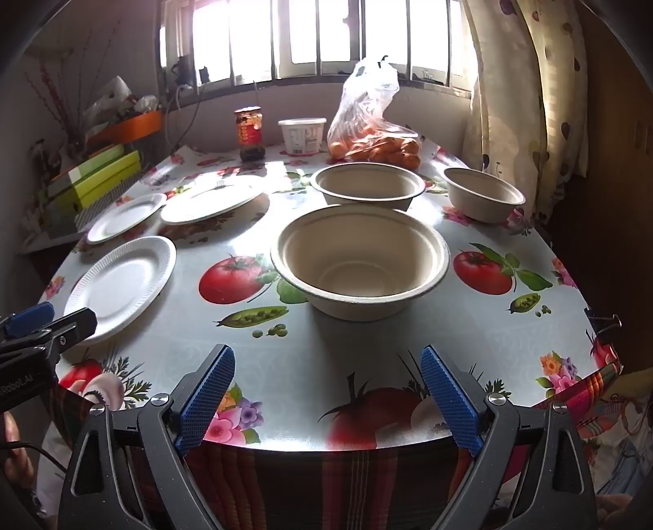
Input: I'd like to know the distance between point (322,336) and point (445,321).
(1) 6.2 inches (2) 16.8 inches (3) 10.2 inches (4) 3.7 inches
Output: 4
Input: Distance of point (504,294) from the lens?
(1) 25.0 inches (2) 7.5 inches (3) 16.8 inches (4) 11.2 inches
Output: 2
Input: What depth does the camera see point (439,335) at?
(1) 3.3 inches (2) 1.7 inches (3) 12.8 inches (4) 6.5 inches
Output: 4
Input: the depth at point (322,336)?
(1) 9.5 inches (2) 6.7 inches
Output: 2
